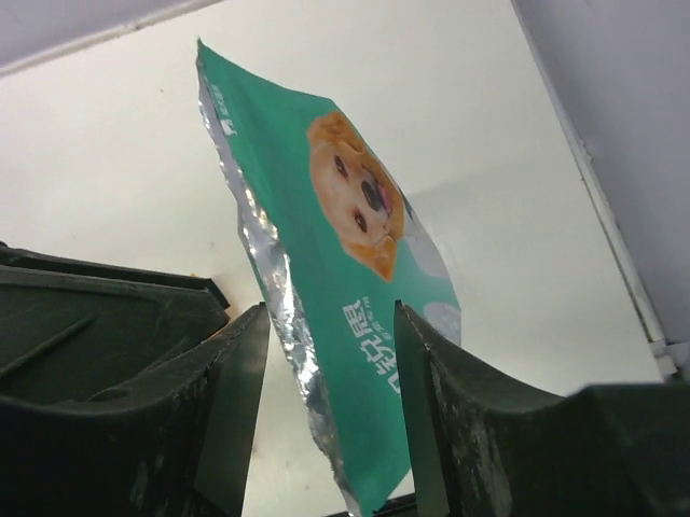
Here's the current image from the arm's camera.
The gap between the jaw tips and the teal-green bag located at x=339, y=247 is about 9 centimetres.
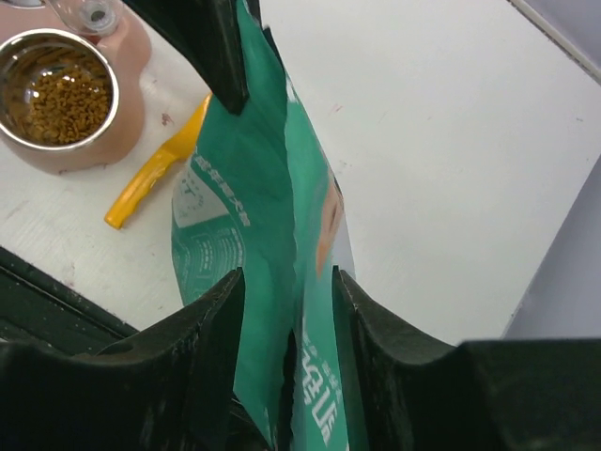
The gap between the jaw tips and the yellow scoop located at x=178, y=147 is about 33 centimetres.
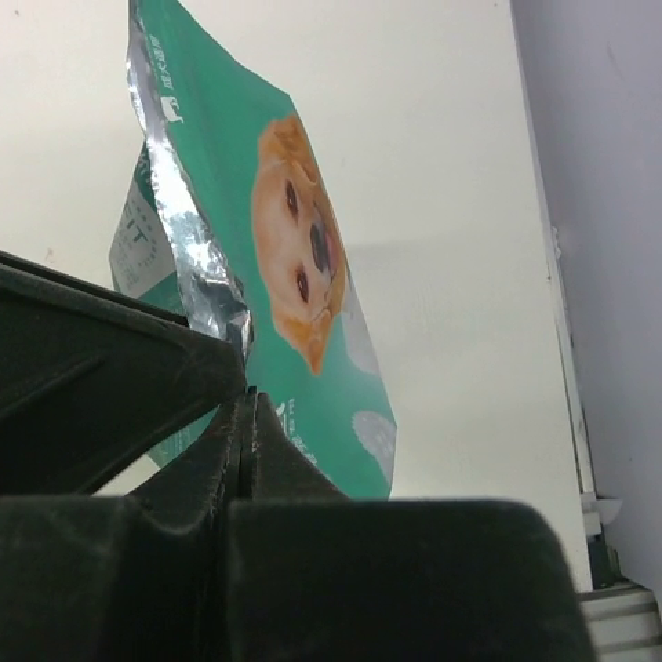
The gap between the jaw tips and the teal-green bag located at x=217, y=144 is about 9 centimetres.
